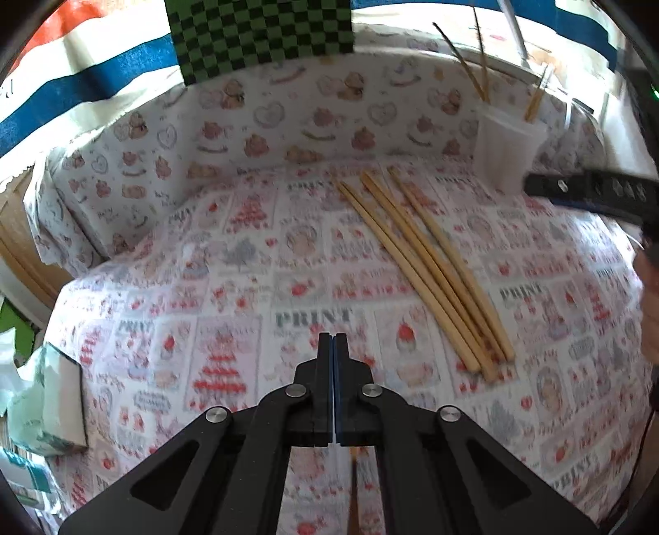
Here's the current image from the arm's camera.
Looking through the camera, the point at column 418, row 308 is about 17 cm away.
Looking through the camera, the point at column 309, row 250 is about 21 cm away.
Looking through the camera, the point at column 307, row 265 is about 20 cm away.
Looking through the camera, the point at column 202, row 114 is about 22 cm away.
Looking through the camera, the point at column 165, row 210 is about 30 cm away.
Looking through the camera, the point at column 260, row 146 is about 27 cm away.
